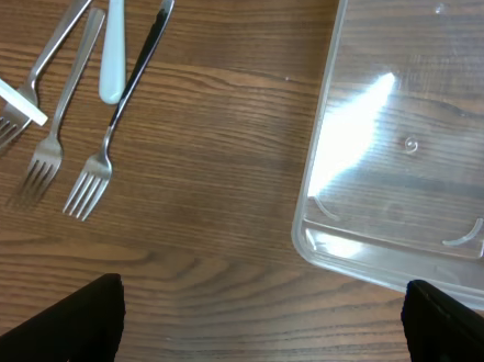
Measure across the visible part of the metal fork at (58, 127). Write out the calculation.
True span ≈ 17.3 cm
Edge pixels: (25, 205), (104, 19)
Span in the image = √((104 − 25)² + (205 − 19)²) = 202 px
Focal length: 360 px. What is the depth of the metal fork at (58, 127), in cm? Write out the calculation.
Depth = focal length × true span ÷ span in the image = 360 × 17.3 ÷ 202 = 30.8 cm
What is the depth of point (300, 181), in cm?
30.1
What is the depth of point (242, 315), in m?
0.297
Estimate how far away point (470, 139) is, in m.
0.301
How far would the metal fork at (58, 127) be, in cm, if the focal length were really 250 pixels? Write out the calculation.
Depth = focal length × true span ÷ span in the image = 250 × 17.3 ÷ 202 = 21.4 cm
